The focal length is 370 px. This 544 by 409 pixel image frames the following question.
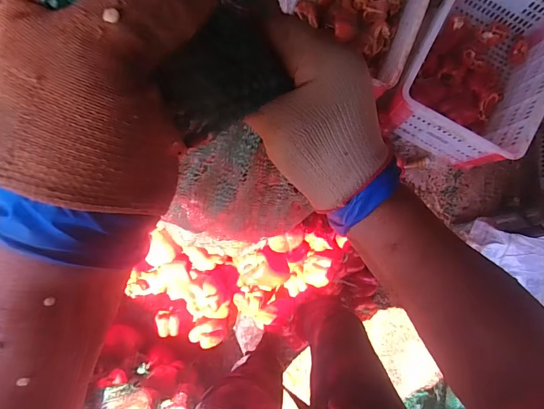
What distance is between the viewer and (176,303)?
114.9cm

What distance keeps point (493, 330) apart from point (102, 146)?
22.7cm

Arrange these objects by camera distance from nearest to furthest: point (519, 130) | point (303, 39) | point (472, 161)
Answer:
point (303, 39), point (519, 130), point (472, 161)

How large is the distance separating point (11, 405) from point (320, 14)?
1.151m

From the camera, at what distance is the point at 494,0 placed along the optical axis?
1038 millimetres

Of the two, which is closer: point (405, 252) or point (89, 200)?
point (89, 200)

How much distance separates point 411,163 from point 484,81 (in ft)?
1.086

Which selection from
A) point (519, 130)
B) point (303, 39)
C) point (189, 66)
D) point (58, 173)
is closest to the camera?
point (58, 173)

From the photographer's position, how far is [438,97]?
1119mm

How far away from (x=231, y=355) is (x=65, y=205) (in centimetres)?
113.1

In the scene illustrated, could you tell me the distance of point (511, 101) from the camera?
1049mm

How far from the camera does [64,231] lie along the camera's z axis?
148mm

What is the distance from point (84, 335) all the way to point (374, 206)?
0.159 metres

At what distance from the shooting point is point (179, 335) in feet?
3.860

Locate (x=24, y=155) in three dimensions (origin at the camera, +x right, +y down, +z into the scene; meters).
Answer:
(-0.079, -0.016, 0.132)

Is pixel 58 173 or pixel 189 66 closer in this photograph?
pixel 58 173

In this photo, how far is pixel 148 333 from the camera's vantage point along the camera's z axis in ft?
3.724

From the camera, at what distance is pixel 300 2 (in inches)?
42.58

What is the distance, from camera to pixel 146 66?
138 millimetres

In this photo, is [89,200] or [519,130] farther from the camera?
[519,130]

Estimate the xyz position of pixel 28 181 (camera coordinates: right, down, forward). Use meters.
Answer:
(-0.079, -0.008, 0.134)

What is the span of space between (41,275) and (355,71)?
0.171 m

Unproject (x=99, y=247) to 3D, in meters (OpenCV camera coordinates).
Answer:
(-0.070, 0.018, 0.165)
